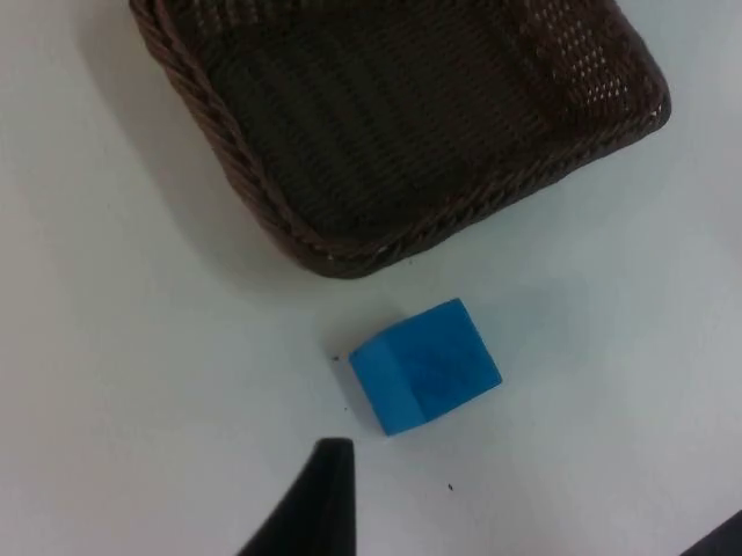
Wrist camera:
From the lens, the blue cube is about 13.3 inches away.
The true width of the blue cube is 1.9 inches.
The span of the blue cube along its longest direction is 2.7 inches.
